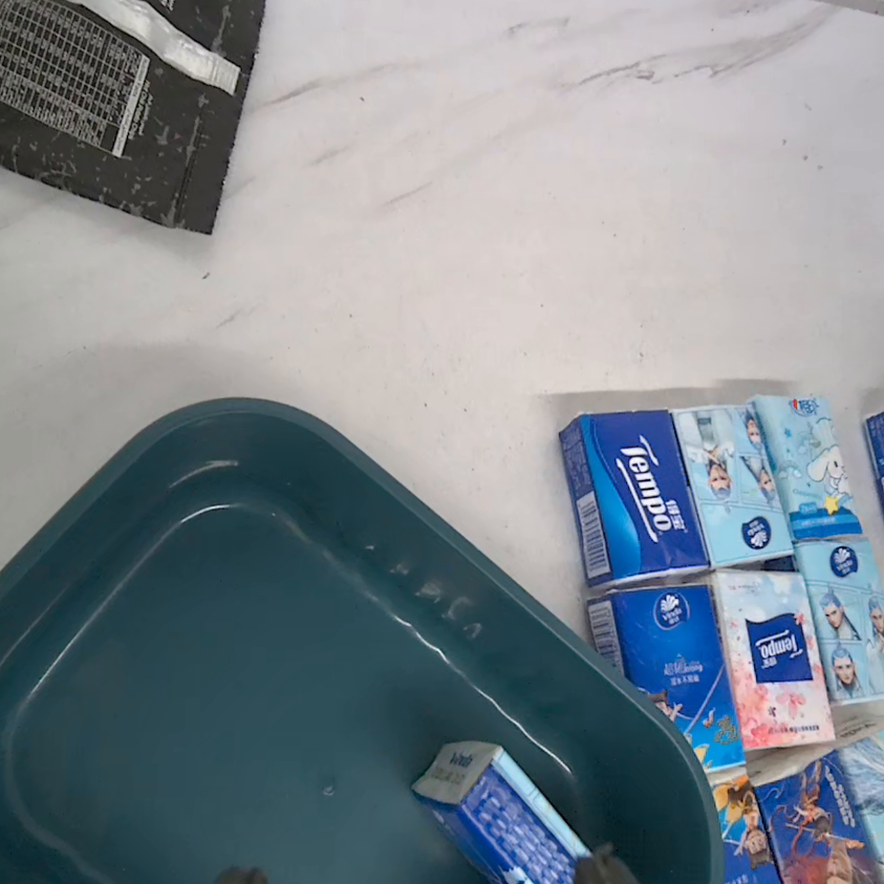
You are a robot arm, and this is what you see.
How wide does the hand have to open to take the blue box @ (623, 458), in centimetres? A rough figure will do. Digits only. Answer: 5
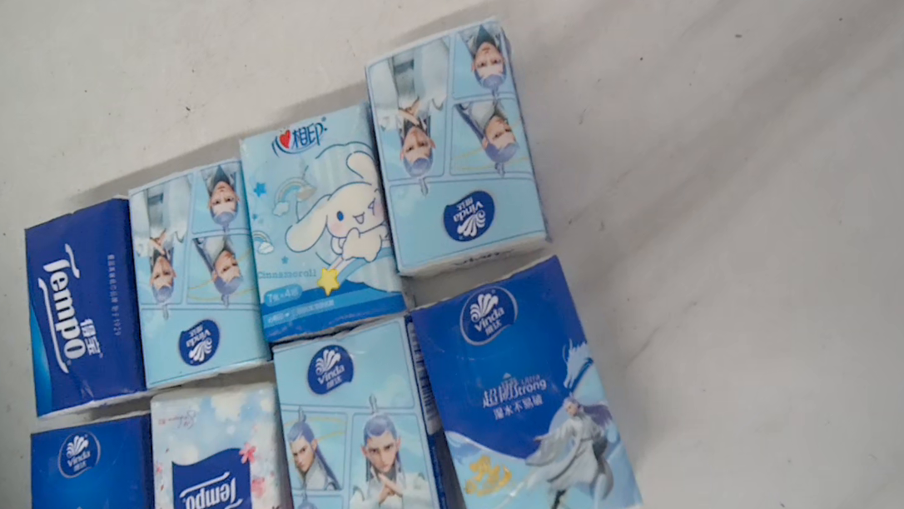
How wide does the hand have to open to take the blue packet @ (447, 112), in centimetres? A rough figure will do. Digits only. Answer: 5
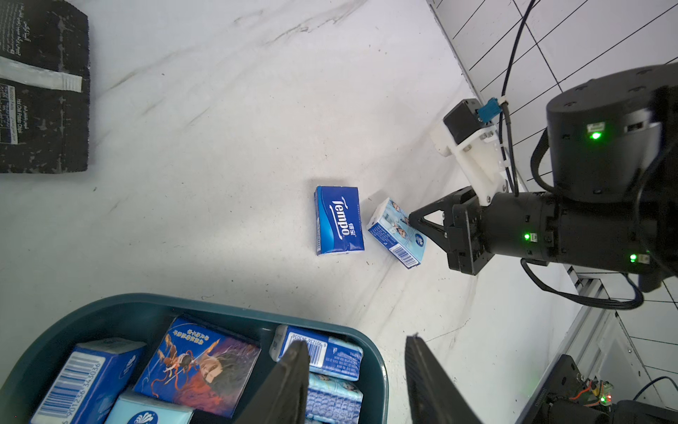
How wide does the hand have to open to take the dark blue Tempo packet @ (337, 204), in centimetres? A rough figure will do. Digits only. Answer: 5
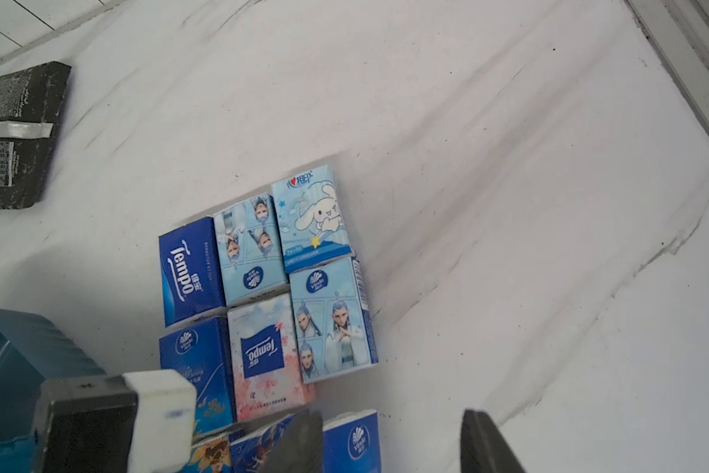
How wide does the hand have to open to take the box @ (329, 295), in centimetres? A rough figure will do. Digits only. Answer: 5
